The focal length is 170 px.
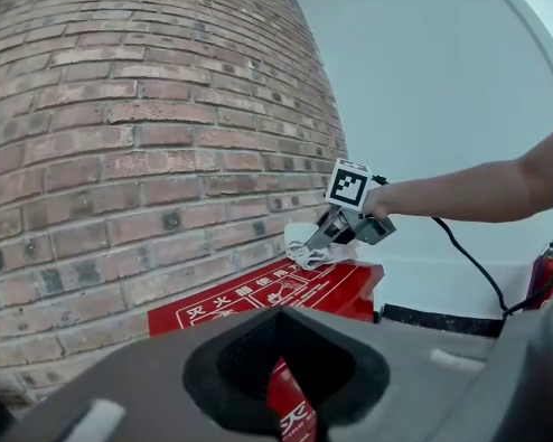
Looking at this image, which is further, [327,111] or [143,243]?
[327,111]

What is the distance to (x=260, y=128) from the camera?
0.45m

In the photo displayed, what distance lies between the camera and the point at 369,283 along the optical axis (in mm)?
242

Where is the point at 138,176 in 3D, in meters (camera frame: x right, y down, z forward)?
(-0.263, -0.086, 0.266)

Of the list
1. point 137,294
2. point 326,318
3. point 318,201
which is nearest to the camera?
point 326,318

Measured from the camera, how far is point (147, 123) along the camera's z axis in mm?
271

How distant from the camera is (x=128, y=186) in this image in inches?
10.01

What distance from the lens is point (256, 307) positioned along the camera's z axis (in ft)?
0.68

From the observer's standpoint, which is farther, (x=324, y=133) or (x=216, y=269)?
(x=324, y=133)

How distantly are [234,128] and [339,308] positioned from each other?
17.72 inches

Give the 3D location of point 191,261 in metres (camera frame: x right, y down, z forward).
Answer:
(-0.177, 0.084, 0.329)

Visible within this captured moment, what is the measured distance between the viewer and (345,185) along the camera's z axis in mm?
264

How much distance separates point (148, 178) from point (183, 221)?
0.358ft

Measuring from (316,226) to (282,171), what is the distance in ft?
0.74

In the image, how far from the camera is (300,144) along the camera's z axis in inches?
22.11

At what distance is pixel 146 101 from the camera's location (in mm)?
264

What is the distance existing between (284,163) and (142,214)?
0.40 meters

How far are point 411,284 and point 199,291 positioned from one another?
0.86 meters

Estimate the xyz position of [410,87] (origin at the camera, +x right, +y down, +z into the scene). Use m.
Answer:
(0.599, -0.605, 0.525)

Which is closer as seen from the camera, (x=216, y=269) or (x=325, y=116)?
(x=216, y=269)

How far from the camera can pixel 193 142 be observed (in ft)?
1.10

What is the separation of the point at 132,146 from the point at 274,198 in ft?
1.19

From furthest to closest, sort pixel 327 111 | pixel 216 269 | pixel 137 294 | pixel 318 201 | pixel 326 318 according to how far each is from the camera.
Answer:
1. pixel 327 111
2. pixel 318 201
3. pixel 216 269
4. pixel 137 294
5. pixel 326 318
